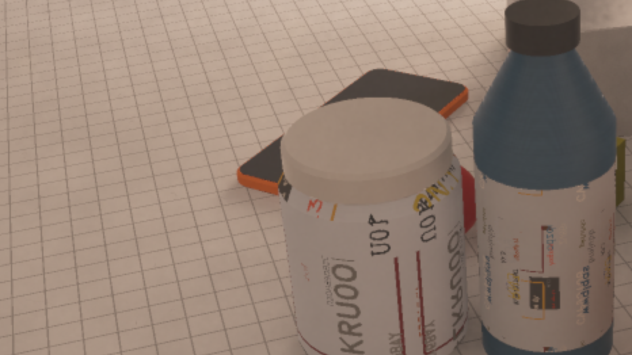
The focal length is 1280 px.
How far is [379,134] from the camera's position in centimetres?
54.9

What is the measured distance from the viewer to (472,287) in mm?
627

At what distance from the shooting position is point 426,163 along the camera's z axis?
0.527 m

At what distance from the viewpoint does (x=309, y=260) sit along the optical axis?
0.549 metres

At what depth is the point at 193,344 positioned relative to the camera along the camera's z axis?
2.003 ft

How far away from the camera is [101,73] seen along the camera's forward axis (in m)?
0.896
